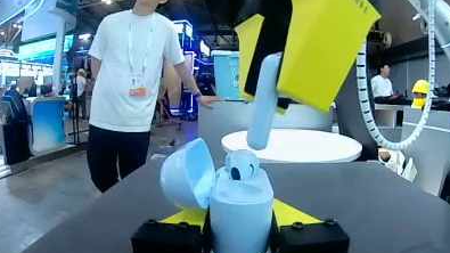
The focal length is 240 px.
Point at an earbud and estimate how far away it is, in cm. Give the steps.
Location: (262, 109)
Opposite edges: (256, 150), (275, 54)
Size in pixels = √((275 - 256)² + (150 - 54)²) = 98 px
Real size ≈ 3.1 cm
Distance from the camera = focal length × real size / size in pixels = 240 × 3.1 / 98 = 7.6 cm
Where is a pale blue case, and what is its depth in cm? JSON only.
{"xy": [244, 231], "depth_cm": 8.3}
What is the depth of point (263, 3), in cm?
9.4
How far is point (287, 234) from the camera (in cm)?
7.8
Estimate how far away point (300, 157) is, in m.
0.770
